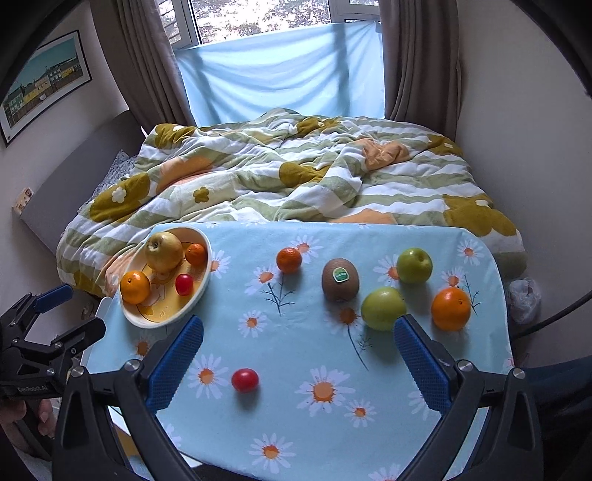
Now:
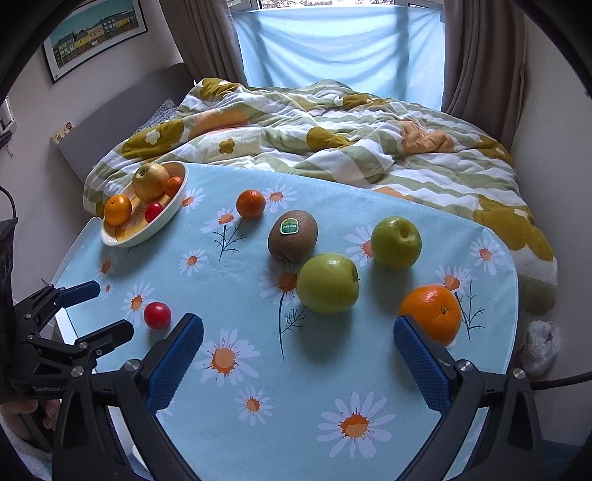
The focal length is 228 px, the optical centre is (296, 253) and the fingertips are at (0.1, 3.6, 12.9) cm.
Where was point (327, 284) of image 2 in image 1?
[392, 310]
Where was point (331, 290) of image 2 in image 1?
[394, 313]
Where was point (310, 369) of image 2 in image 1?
[390, 370]
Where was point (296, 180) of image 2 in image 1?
[312, 229]
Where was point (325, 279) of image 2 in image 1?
[390, 307]
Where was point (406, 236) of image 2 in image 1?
[422, 260]
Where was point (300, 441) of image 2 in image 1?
[402, 420]
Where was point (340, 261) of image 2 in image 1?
[389, 291]
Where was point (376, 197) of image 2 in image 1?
[382, 230]
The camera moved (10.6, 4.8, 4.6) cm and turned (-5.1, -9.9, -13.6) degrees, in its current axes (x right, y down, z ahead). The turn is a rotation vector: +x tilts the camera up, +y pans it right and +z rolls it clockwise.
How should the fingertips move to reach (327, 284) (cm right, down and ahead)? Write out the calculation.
Match in image 1: (392, 310)
Lens distortion: too large to triangulate
Depth ≈ 17.6 cm
Right of the camera = (x - centre x) × depth / focal length = (327 - 296) × 17.6 / 228 = 2.4 cm
Down from the camera = (y - centre y) × depth / focal length = (284 - 253) × 17.6 / 228 = 2.4 cm
From the fingertips = (right, down, depth) - fingertips = (2.4, 2.4, 17.6) - (0.1, 3.6, 12.9) = (2.3, -1.2, 4.7) cm
Is that point where the fingertips would close? no
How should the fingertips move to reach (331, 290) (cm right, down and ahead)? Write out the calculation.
Match in image 1: (394, 313)
Lens distortion: too large to triangulate
Depth ≈ 17.4 cm
Right of the camera = (x - centre x) × depth / focal length = (331 - 296) × 17.4 / 228 = 2.7 cm
Down from the camera = (y - centre y) × depth / focal length = (290 - 253) × 17.4 / 228 = 2.8 cm
From the fingertips = (right, down, depth) - fingertips = (2.7, 2.8, 17.4) - (0.1, 3.6, 12.9) = (2.6, -0.8, 4.5) cm
Is that point where the fingertips would close? no
